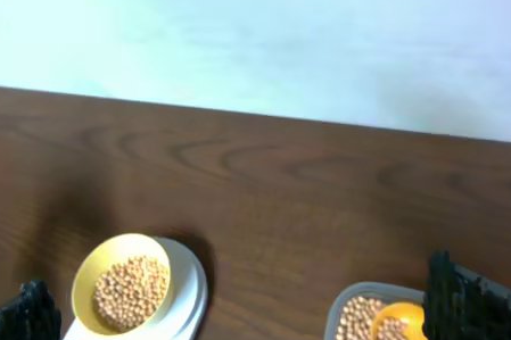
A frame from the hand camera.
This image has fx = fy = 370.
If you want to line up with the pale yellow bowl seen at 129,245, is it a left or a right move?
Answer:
left
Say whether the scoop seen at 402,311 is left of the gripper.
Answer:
no
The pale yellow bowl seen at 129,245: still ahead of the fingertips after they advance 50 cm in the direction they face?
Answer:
no
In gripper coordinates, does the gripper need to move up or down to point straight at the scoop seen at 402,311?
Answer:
down
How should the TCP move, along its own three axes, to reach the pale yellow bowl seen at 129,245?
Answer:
12.3 cm to the left, 19.7 cm down and 30.2 cm forward
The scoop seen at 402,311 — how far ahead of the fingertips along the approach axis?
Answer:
20.3 cm
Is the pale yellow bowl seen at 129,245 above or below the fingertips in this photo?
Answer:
above
